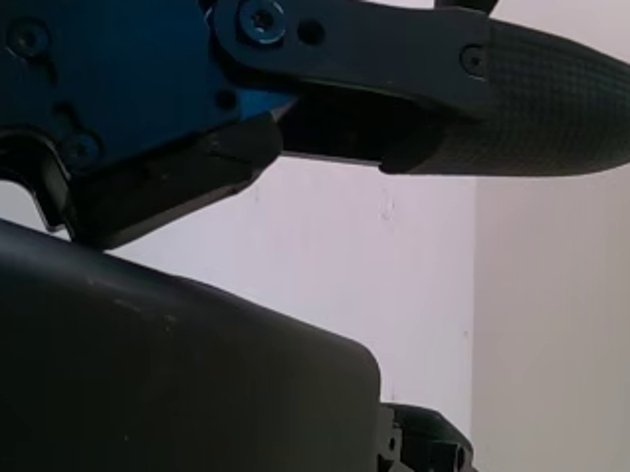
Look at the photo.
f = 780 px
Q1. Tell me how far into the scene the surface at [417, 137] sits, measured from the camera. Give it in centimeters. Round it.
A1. About 9 centimeters.

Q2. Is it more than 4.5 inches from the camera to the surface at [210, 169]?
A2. Nope.

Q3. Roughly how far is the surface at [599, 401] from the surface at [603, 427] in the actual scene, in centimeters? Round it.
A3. roughly 2 centimeters

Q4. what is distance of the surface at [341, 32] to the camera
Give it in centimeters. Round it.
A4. Depth: 9 centimeters.

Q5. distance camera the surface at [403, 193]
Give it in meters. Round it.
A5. About 0.46 meters from the camera.

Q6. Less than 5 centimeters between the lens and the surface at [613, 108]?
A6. Nope.

